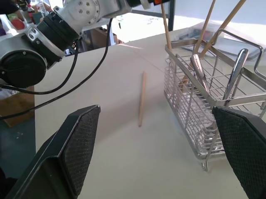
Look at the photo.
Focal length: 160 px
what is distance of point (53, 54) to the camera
The z-distance from the camera to point (53, 54) is 0.272m.

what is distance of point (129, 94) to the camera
The z-distance from the camera to point (129, 94) is 0.447m.

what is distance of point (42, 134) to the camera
The z-distance from the camera to point (42, 134) is 0.362m.

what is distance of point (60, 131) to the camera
The z-distance from the camera to point (60, 131) is 0.068m.

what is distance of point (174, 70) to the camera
The z-distance from the camera to point (174, 70) is 0.322m.

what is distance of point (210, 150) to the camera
The z-distance from the camera to point (210, 150) is 0.267m.

